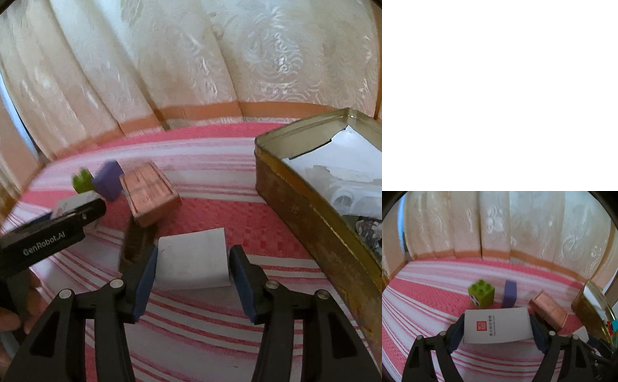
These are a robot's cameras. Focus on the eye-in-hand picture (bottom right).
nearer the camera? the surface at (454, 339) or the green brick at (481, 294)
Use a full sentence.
Measured from the camera, the closer of the surface at (454, 339) and the green brick at (481, 294) is the surface at (454, 339).
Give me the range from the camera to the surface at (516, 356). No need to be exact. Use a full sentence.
Along the camera's viewing axis, the surface at (516, 356) is 10 cm out.
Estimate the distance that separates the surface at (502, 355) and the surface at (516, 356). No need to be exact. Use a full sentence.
A straight line from the surface at (502, 355) to the surface at (516, 356) would be 2 cm long.
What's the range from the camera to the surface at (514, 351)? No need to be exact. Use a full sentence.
The surface at (514, 351) is at a depth of 11 cm.
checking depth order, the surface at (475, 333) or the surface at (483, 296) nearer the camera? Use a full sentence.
Between the surface at (483, 296) and the surface at (475, 333), the nearer to the camera turns out to be the surface at (475, 333).
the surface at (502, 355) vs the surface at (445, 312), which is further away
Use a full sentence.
Comparing the surface at (502, 355) with the surface at (445, 312), the object at greater depth is the surface at (445, 312).
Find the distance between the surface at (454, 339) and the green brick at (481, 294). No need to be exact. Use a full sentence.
The Euclidean distance from the surface at (454, 339) to the green brick at (481, 294) measures 7 cm.
